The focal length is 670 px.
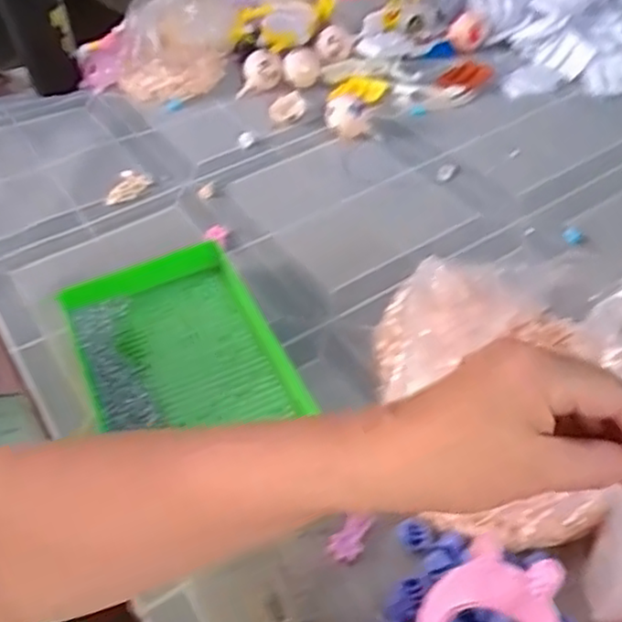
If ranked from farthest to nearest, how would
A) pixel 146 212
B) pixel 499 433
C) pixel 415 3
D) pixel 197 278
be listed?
pixel 415 3 → pixel 146 212 → pixel 197 278 → pixel 499 433

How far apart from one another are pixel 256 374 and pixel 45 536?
261 millimetres

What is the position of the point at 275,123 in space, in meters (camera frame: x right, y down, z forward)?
(-0.043, -0.230, 0.835)

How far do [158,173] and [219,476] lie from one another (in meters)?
0.54

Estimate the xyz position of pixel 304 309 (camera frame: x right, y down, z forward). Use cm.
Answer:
(-0.6, -0.1, 60.7)

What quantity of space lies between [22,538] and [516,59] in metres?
0.84

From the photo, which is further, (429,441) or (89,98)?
(89,98)

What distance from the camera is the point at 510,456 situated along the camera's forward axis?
0.941ft

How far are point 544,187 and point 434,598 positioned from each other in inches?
20.30

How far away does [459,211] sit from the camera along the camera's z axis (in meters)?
0.68

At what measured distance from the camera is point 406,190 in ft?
2.33

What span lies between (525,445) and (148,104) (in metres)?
0.76

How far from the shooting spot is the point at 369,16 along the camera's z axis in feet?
3.03

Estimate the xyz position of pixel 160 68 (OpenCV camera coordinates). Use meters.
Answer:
(-0.200, -0.322, 0.902)

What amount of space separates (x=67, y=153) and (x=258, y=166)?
238 millimetres

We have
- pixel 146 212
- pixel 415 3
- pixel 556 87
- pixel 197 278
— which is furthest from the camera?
pixel 415 3

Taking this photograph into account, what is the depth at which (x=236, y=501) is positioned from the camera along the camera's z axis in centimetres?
31.2

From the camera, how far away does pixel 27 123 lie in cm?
87.3

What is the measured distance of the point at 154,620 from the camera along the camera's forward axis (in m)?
0.42

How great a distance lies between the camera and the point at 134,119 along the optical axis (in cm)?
87.1

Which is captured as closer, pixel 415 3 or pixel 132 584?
pixel 132 584

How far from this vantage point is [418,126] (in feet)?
2.64

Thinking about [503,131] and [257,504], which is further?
[503,131]
